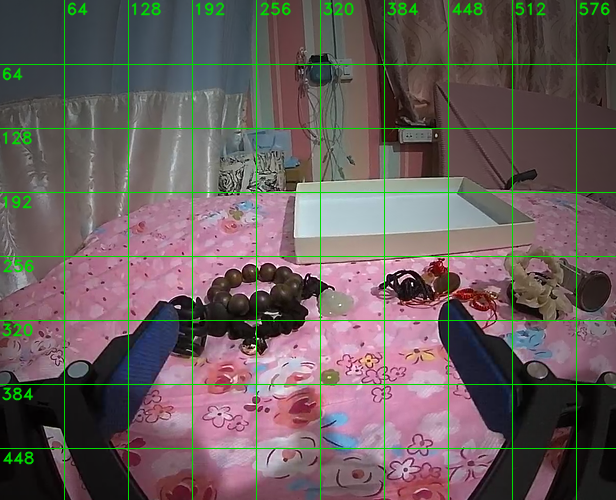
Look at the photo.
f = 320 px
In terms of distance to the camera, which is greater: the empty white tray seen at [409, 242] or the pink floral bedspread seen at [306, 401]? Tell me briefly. That's the empty white tray.
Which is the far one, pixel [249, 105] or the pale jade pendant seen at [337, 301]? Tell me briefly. Pixel [249, 105] is further away.
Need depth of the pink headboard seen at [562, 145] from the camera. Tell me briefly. Roughly 1042 mm from the viewpoint.
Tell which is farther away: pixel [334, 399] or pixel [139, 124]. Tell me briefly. Pixel [139, 124] lies farther out.
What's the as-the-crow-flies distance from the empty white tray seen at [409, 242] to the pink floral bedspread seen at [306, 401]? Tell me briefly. It comes to 224 mm.
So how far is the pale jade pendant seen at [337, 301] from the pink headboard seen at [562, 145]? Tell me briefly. Looks like 1464 mm.
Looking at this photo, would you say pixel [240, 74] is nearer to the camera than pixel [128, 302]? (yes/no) no
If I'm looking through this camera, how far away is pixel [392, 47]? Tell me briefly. Roughly 986 mm from the viewpoint.
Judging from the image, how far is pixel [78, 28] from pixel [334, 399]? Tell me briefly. Best guess: 556 mm.
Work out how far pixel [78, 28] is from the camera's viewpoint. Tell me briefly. It's about 284 mm away.
